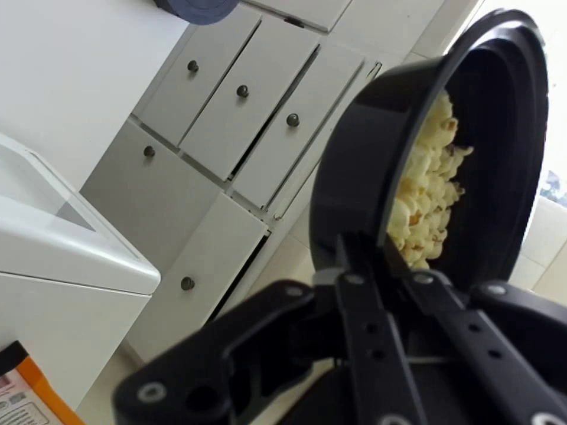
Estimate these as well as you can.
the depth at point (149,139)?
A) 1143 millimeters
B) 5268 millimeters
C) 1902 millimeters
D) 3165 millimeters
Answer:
A) 1143 millimeters
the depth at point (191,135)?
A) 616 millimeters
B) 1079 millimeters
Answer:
B) 1079 millimeters
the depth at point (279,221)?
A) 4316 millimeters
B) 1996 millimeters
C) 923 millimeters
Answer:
C) 923 millimeters
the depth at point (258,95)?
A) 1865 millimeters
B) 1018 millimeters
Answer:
B) 1018 millimeters
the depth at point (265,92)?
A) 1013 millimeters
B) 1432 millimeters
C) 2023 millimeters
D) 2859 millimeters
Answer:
A) 1013 millimeters
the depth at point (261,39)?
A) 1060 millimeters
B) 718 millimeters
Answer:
A) 1060 millimeters
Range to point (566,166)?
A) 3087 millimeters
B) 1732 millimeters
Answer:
B) 1732 millimeters
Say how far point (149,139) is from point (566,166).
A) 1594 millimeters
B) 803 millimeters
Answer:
A) 1594 millimeters
